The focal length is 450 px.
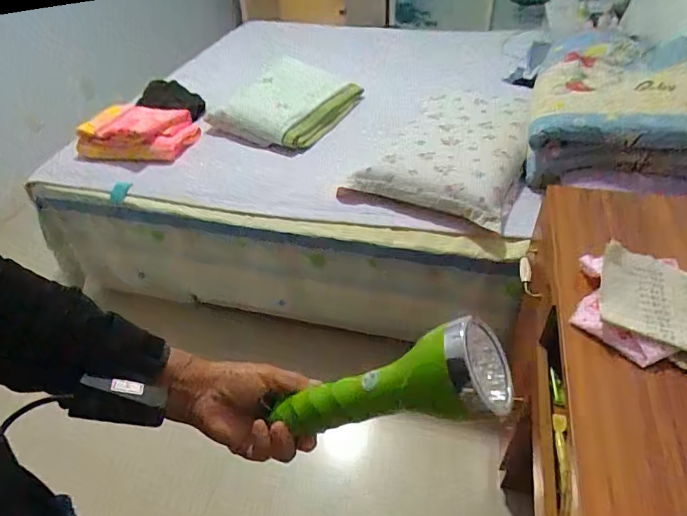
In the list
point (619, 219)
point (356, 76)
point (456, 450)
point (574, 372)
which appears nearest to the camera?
point (574, 372)

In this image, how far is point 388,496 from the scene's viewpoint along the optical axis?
123.8 centimetres

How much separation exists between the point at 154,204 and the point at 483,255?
36.76 inches

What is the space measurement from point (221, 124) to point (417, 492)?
4.163 feet

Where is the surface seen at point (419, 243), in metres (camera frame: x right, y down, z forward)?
(0.195, -0.038, 1.154)

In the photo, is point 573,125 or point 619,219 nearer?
point 619,219

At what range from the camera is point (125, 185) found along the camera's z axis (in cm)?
137.1

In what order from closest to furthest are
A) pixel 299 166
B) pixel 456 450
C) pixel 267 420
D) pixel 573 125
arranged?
pixel 267 420, pixel 573 125, pixel 456 450, pixel 299 166

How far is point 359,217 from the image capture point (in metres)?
1.19

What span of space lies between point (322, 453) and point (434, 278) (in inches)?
24.56

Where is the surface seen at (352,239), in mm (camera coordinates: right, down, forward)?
(24, -48, 1184)

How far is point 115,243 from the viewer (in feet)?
4.68

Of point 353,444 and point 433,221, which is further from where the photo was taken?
point 353,444

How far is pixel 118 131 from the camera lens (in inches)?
53.95

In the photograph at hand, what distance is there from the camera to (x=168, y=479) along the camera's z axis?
1.26m

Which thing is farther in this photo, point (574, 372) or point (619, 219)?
point (619, 219)

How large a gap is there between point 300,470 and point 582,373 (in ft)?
3.11

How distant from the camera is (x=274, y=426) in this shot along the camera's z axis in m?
0.41

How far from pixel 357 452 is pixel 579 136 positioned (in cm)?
103.0

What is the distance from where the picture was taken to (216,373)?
42.7cm

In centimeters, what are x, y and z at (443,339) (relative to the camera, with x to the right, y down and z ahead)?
(7.3, 6.0, 33.3)

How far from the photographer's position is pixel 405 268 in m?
1.19

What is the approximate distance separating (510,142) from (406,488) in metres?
0.99
